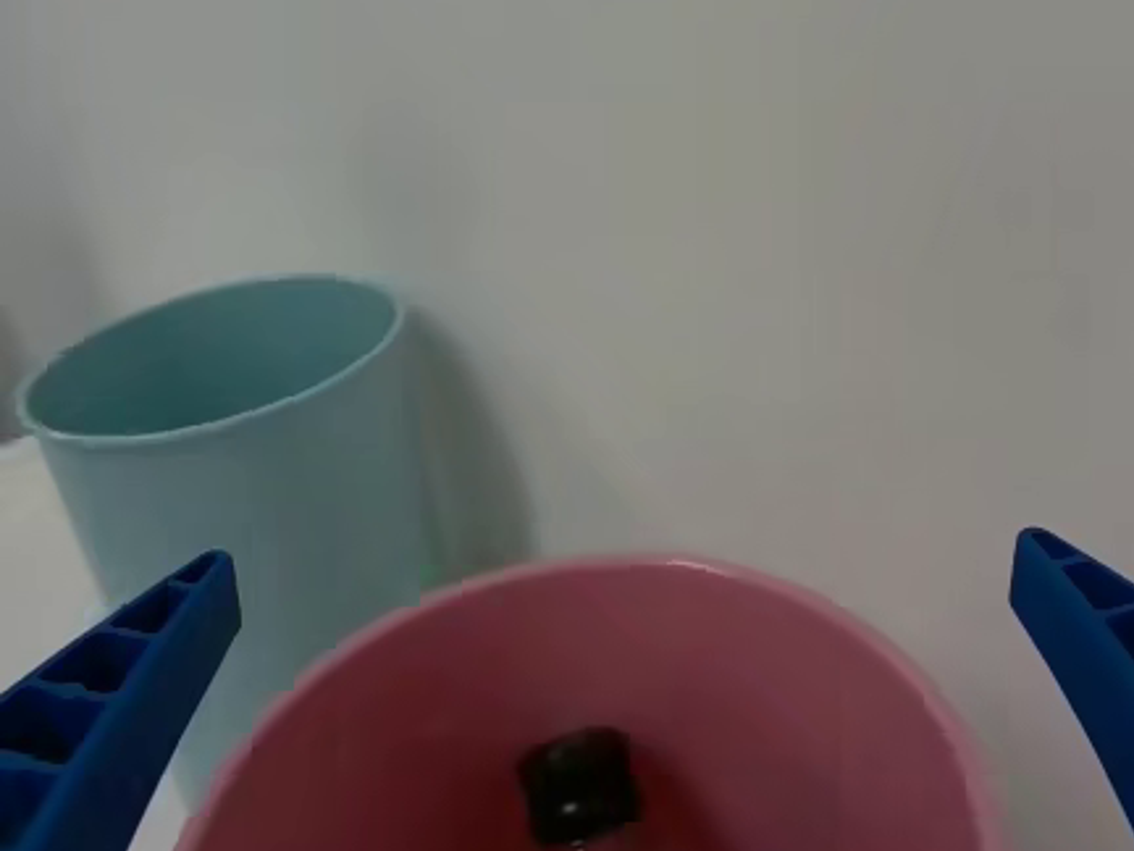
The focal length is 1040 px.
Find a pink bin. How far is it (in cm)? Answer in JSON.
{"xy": [870, 744], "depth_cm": 24.1}
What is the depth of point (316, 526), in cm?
41.7
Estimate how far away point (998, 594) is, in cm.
31.1
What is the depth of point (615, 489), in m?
0.436
